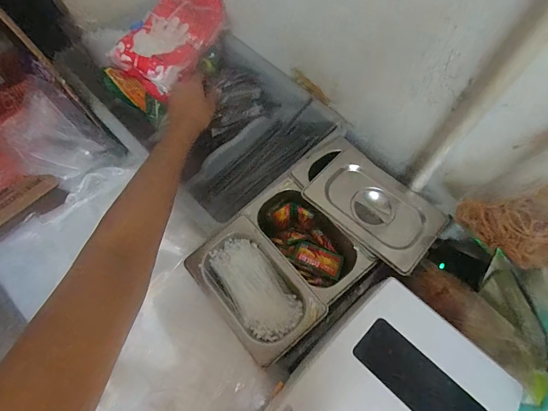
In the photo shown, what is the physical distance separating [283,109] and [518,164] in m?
0.361

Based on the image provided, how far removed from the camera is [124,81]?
0.597 m

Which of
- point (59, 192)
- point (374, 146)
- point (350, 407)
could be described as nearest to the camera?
point (350, 407)

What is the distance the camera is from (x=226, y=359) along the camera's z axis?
468 millimetres

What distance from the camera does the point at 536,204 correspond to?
13.99 inches

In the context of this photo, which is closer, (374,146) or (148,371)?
(148,371)

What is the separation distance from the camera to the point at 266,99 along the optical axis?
597mm

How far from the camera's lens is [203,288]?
1.477ft

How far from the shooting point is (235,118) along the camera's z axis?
0.582m

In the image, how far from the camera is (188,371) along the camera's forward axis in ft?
1.531

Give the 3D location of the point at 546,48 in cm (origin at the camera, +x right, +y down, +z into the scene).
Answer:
(22.5, -13.0, 28.2)

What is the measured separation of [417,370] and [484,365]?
6.6cm

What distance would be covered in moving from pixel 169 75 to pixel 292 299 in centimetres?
40.7

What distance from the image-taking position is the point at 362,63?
472 millimetres

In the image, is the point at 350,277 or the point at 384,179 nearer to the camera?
the point at 350,277

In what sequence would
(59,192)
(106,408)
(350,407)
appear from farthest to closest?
(59,192)
(106,408)
(350,407)

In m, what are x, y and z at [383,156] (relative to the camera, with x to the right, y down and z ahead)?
(0.175, -0.078, 0.541)

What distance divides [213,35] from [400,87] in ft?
1.106

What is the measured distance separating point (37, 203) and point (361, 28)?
61.5cm

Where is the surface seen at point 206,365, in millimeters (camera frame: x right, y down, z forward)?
(-97, 228, 469)

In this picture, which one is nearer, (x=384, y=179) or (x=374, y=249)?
(x=374, y=249)

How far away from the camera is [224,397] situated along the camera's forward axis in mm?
450

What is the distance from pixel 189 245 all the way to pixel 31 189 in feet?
1.119
